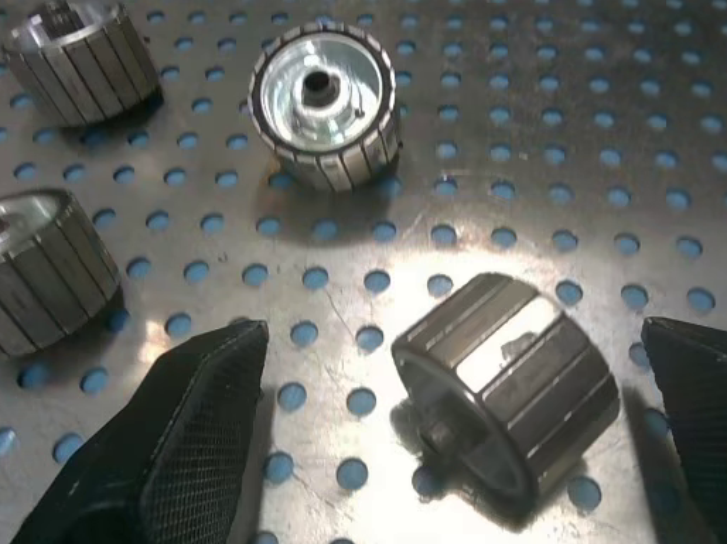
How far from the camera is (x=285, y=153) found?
133mm

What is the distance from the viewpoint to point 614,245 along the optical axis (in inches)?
5.09

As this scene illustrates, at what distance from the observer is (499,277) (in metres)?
0.096

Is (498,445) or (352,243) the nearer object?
(498,445)

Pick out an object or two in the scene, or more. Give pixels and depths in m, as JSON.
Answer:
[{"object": "metal rollers", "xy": [502, 389], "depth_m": 0.082}]

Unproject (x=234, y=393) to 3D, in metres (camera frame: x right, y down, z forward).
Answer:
(-0.020, 0.019, 0.087)

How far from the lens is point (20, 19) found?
205 millimetres

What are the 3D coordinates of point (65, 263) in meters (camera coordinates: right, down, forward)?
(-0.061, -0.002, 0.117)

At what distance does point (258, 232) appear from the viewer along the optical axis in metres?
0.142

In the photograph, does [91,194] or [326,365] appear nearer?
[326,365]

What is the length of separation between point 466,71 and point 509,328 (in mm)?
107

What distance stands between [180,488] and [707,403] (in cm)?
7.5

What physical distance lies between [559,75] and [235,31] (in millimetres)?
107

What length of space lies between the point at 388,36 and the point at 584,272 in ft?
0.341

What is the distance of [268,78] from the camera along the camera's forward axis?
13.6cm

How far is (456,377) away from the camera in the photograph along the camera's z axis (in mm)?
84

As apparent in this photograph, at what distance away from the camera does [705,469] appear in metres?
0.080

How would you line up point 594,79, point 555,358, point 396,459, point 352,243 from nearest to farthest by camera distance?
point 555,358
point 396,459
point 352,243
point 594,79
